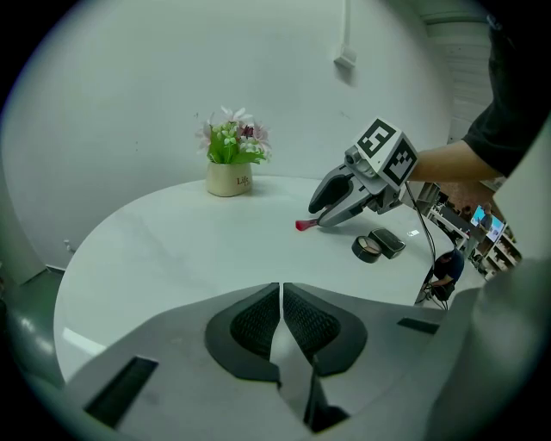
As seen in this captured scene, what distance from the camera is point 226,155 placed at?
0.839 feet

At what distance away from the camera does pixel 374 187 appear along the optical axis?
15.7 cm

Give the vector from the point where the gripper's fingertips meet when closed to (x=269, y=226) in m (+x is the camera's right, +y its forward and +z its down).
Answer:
(-0.020, 0.114, -0.042)

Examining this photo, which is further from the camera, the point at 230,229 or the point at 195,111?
the point at 195,111

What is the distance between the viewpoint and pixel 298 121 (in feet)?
1.381

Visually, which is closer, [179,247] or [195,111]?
[179,247]

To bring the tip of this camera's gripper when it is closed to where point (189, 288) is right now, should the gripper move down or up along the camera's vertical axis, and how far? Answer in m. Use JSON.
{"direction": "down", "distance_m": 0.019}

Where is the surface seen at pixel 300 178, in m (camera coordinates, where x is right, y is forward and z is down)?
(0.103, 0.537, -0.178)

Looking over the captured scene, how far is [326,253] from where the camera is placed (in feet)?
0.607

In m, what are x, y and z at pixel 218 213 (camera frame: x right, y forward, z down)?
(-0.114, 0.240, -0.014)

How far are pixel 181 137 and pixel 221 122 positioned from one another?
0.293 m

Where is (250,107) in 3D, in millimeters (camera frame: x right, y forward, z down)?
(-91, 357, -386)

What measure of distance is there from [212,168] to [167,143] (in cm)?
28.9

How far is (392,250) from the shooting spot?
178 mm

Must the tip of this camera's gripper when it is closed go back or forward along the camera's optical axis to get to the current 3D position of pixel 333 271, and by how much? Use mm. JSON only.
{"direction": "forward", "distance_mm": 48}

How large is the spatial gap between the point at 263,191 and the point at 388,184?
291mm

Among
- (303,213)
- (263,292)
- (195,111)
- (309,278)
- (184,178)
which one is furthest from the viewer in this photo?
(184,178)

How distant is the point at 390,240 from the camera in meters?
0.199

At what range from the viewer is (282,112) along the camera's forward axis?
39.1cm

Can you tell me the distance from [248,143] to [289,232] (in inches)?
7.36

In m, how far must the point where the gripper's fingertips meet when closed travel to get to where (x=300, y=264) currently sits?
0.057

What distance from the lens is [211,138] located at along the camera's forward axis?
0.223 metres

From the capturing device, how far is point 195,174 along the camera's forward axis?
16.81 inches

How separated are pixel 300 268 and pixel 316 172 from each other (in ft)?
1.682

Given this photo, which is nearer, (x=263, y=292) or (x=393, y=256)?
(x=263, y=292)

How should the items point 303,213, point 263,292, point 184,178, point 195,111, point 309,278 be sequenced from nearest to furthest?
point 263,292 → point 309,278 → point 303,213 → point 195,111 → point 184,178

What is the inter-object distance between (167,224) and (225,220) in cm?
10.5
